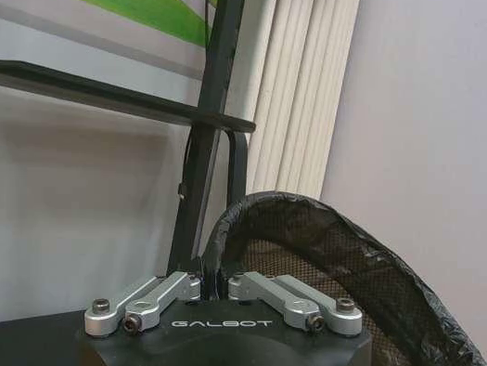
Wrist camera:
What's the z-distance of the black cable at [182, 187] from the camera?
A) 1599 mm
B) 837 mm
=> B)
